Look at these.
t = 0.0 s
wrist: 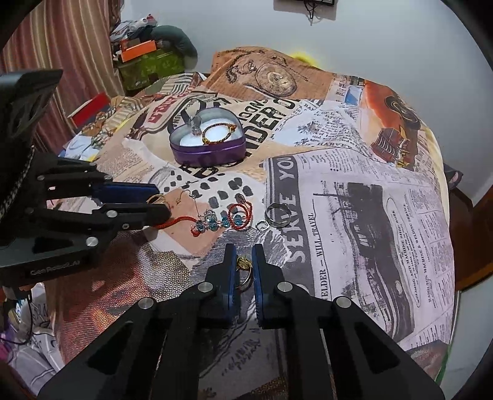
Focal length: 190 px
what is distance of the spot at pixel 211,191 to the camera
Somewhere near 166 mm.
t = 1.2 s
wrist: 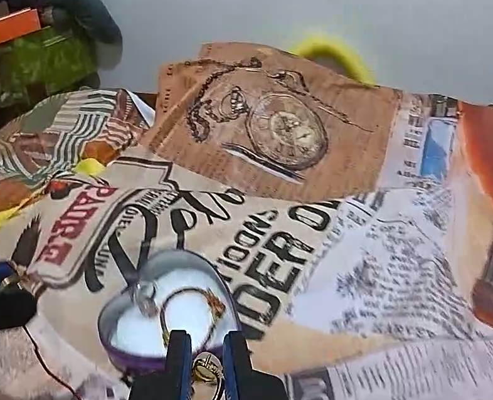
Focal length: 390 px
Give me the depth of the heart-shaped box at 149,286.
Around 281 mm.
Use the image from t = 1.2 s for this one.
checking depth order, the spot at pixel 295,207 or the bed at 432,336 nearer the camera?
That's the bed at 432,336.
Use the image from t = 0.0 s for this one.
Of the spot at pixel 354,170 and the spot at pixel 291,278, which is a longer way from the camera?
The spot at pixel 354,170.
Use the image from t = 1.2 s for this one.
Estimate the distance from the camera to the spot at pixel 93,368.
The camera is 247 mm from the spot at pixel 93,368.
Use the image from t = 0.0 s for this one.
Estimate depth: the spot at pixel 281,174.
That's 174 mm.
